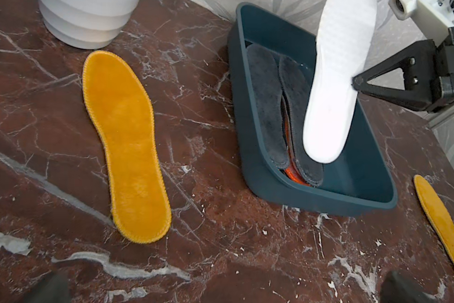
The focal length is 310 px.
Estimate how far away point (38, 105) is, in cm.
32.8
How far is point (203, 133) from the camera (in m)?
0.425
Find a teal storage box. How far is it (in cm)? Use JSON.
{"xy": [362, 165], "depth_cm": 50.8}
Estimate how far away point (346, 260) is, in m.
0.427
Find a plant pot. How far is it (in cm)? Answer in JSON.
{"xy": [87, 4], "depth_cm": 33.8}
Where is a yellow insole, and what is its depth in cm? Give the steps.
Pixel: (117, 101)
Edges: (105, 51), (151, 241)
Size in the image = √((151 − 105)² + (241 − 51)²) = 195 px
Actual size ≈ 23.7 cm
Depth = focal length × actual size ÷ size in the image = 310 × 23.7 ÷ 195 = 37.7 cm
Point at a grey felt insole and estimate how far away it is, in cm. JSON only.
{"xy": [261, 60], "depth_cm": 53.9}
